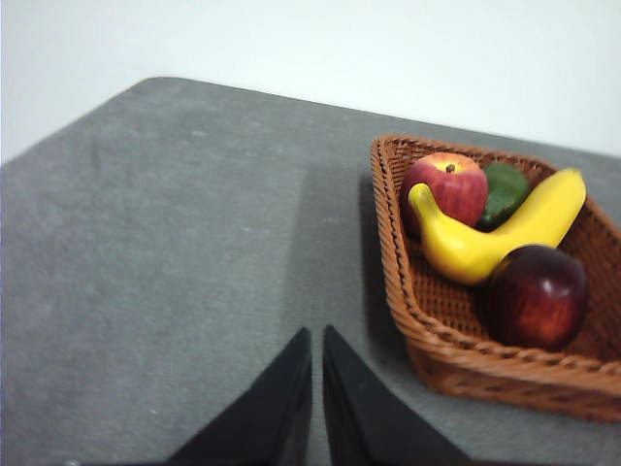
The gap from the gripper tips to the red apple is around 246 mm.
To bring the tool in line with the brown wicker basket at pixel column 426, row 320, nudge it right.
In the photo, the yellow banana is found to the right of the gripper.
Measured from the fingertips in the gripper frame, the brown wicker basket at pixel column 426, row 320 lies 52 mm to the right, 45 mm down and 82 mm forward.
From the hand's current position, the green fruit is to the right.
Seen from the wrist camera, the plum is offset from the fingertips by 129 mm to the right.
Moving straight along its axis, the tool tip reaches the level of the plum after 126 mm.
